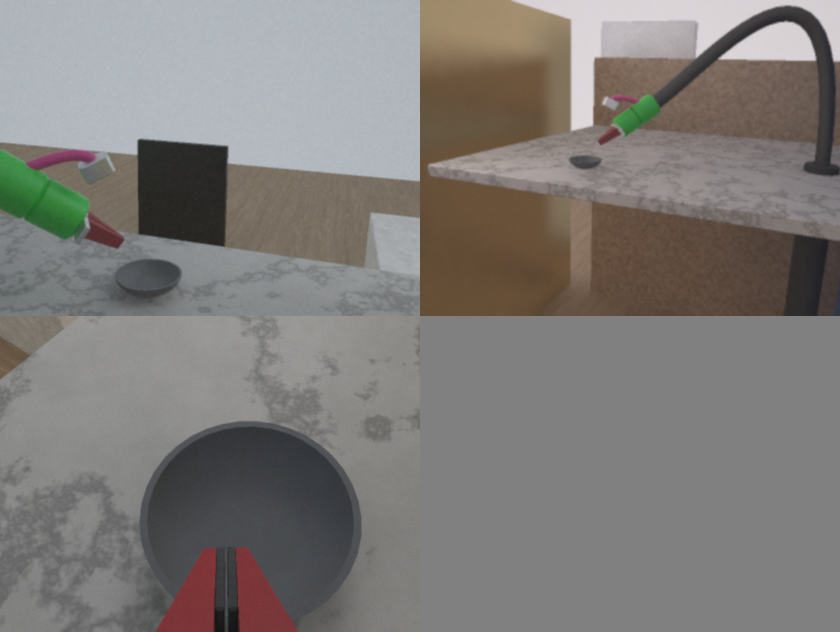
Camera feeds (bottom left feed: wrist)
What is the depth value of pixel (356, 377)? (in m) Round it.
Roughly 0.20 metres from the viewpoint.
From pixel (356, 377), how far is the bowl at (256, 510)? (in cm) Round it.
Roughly 10 centimetres in a straight line.
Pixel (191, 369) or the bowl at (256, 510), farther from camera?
Pixel (191, 369) sits farther back.
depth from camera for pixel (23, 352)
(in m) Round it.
Roughly 1.55 metres.
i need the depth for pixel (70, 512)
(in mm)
Maybe 173 millimetres.
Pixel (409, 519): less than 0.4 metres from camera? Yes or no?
Yes.
